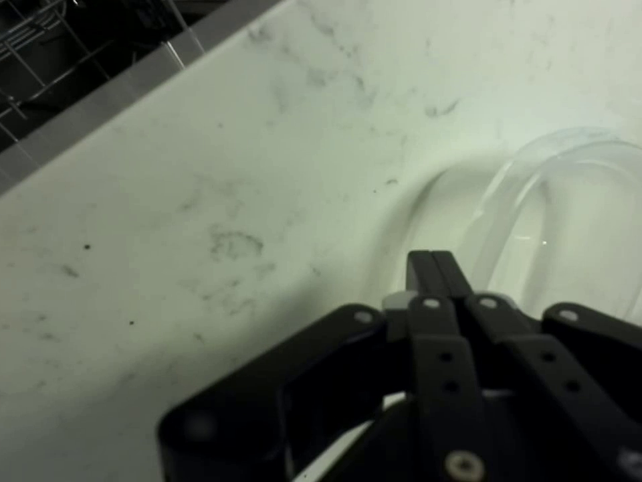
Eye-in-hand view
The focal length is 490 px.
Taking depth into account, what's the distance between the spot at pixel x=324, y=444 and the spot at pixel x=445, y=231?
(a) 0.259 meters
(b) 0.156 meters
b
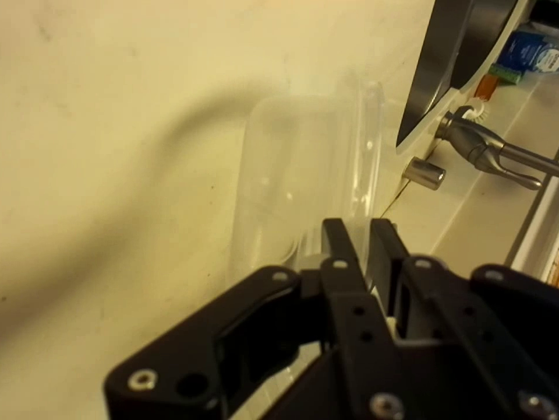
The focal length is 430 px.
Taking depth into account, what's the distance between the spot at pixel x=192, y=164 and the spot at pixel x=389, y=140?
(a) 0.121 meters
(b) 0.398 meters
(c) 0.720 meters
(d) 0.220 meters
b
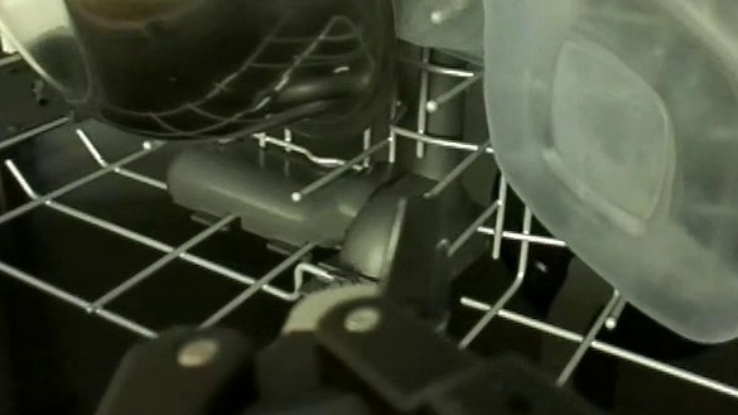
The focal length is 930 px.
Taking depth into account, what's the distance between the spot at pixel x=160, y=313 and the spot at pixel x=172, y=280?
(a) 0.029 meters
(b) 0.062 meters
a
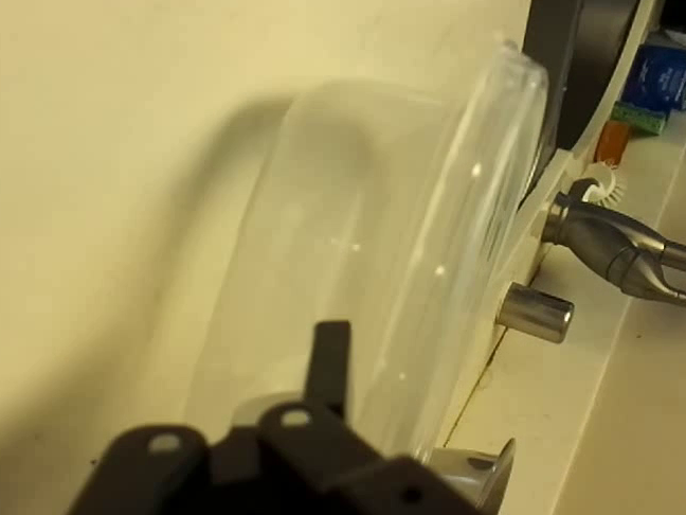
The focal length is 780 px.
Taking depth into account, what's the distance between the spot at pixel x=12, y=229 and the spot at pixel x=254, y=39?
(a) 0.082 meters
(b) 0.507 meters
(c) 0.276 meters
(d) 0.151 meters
a
